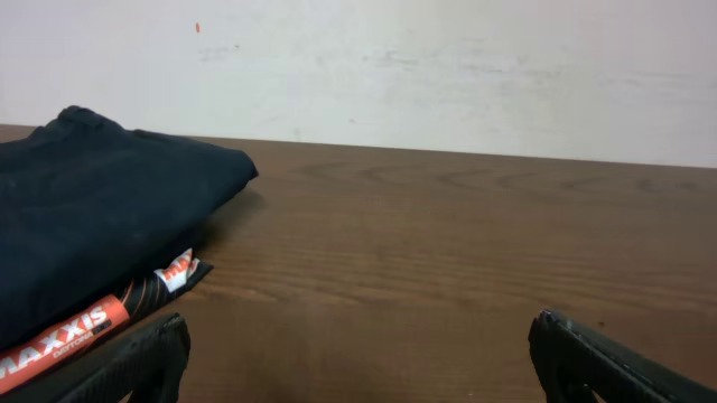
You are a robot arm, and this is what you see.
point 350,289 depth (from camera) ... 33.1cm.
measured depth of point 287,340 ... 27.9cm.
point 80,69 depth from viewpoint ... 53.2cm.
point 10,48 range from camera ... 51.4cm.
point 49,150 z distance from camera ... 33.1cm.
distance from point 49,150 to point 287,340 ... 28.2cm.
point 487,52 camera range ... 55.0cm.
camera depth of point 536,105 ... 59.7cm.
